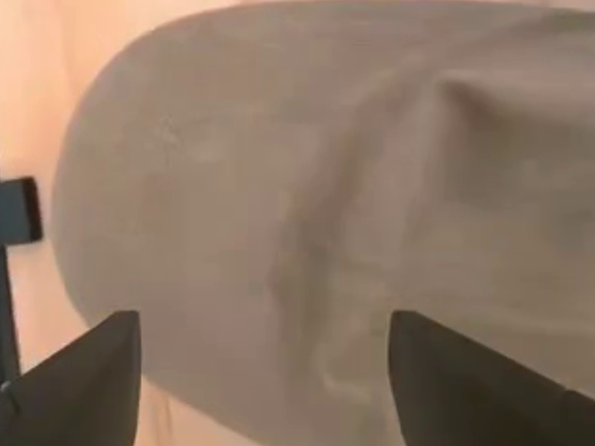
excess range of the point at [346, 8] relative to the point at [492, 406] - 12cm
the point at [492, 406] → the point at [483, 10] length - 15cm
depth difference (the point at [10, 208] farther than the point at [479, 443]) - 15cm
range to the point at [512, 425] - 7cm
